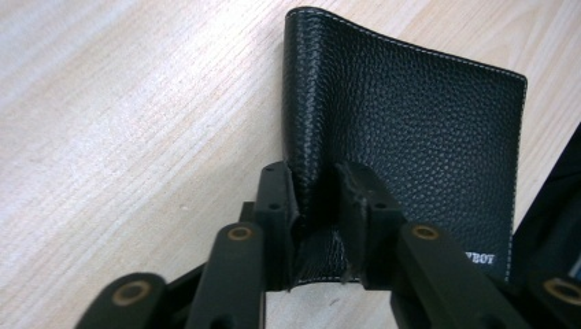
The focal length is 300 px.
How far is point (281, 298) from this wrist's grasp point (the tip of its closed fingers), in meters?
0.047

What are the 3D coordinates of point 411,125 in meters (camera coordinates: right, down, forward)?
(0.044, -0.014, 0.109)

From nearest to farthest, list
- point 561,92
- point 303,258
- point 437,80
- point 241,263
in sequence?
point 241,263, point 303,258, point 437,80, point 561,92

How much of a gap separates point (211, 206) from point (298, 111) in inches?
1.92

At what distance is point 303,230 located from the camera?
3.57 inches

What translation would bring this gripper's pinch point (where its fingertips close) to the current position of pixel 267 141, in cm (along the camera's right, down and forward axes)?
(-1.9, -1.6, 0.5)

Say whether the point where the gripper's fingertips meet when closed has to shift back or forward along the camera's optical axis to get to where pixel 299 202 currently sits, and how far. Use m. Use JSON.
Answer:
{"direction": "back", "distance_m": 0.021}

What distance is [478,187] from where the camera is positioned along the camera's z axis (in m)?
0.121

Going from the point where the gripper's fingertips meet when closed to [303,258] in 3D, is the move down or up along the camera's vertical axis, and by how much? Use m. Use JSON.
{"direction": "down", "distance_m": 0.022}

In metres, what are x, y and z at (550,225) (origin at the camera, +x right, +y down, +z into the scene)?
(0.161, 0.038, 0.183)

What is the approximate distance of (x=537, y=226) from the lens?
18.3cm

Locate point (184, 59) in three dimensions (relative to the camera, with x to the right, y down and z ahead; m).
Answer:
(-0.040, -0.039, 0.111)

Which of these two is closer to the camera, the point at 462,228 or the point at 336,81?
the point at 336,81

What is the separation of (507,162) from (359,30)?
88 millimetres

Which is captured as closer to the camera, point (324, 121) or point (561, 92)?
point (324, 121)

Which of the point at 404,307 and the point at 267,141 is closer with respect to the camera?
the point at 404,307

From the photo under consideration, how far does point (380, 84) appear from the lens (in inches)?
4.15

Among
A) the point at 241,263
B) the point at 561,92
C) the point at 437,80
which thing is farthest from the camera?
the point at 561,92

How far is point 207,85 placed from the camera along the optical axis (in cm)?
11.3

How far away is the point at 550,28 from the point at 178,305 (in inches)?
8.74

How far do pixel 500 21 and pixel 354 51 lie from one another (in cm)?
11.0

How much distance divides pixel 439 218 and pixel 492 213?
1.15 inches

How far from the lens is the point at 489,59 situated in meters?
0.151

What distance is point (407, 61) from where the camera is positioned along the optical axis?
0.359ft

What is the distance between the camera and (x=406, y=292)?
0.222 ft

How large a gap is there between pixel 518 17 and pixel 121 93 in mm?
197

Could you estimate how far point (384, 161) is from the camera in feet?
0.346
